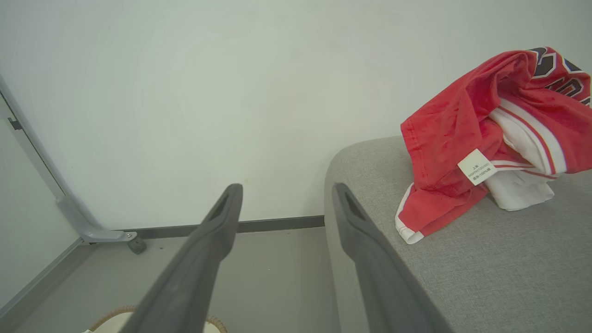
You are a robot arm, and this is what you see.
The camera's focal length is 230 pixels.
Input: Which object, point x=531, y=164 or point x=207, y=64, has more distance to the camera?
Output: point x=207, y=64
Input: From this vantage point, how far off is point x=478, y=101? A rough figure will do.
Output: 26 cm
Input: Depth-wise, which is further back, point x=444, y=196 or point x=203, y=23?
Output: point x=203, y=23
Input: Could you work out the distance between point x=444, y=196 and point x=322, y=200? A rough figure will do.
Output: 48 cm
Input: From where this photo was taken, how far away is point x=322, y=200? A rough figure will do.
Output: 75 cm
